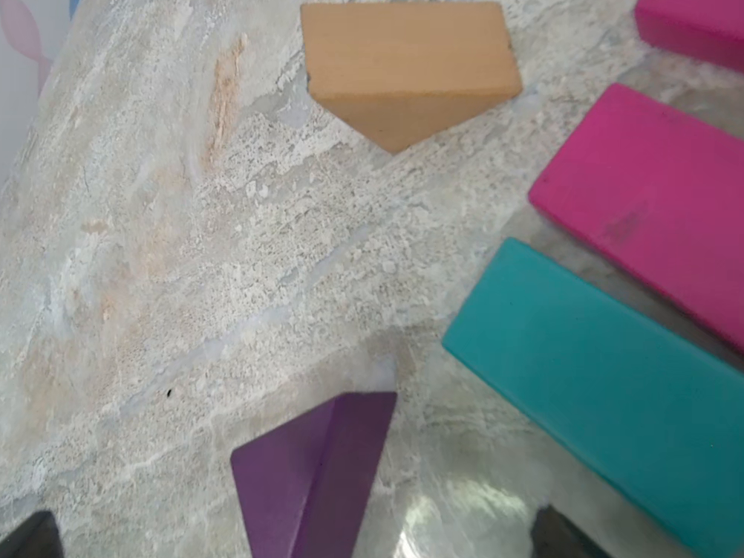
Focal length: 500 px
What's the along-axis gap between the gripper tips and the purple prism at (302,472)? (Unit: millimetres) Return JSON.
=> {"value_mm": 24}
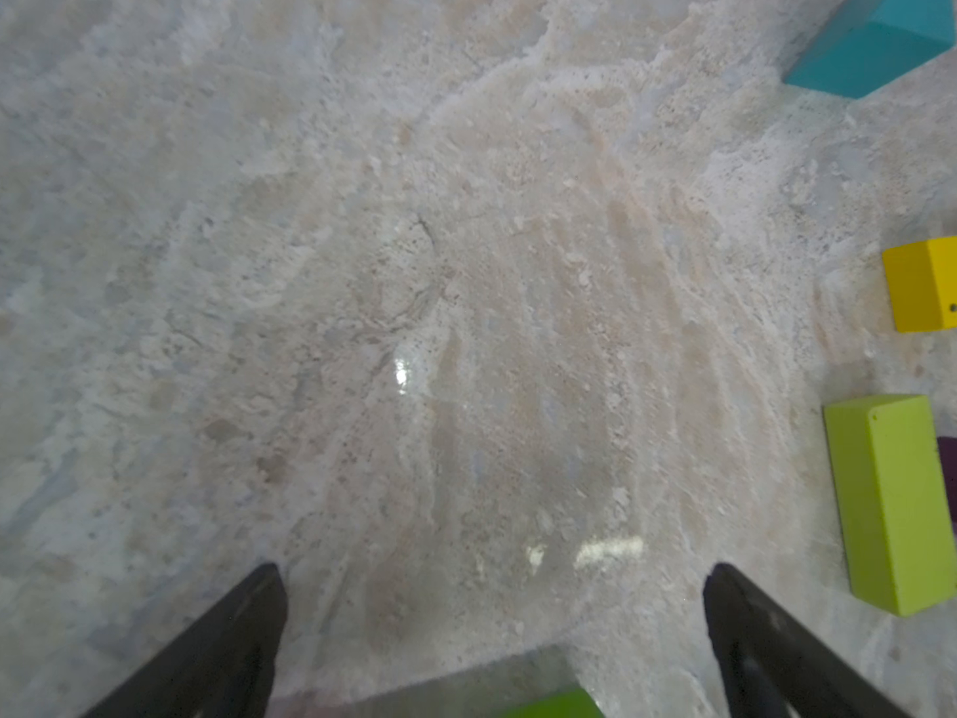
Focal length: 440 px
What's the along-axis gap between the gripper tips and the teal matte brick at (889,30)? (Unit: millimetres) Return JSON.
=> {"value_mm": 99}
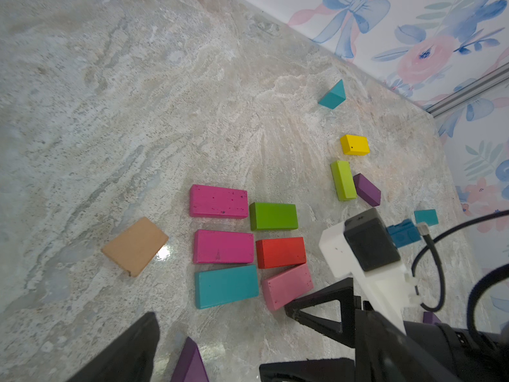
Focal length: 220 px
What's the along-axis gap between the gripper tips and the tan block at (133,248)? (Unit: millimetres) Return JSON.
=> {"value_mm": 68}
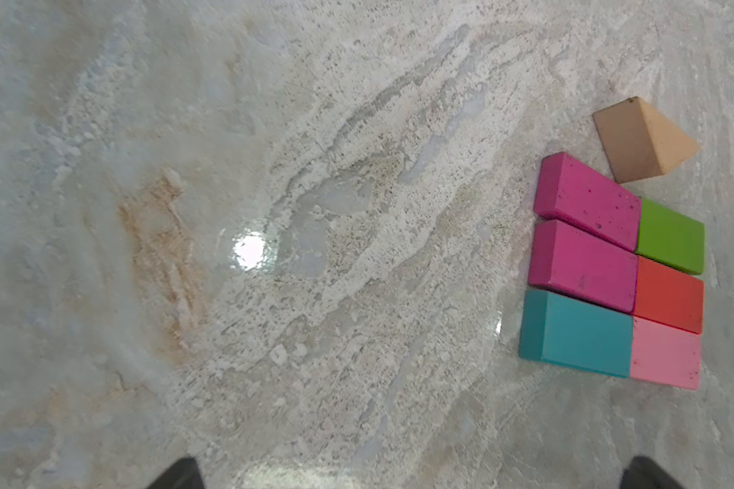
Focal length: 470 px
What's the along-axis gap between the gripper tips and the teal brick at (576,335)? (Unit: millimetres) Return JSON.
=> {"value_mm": 106}
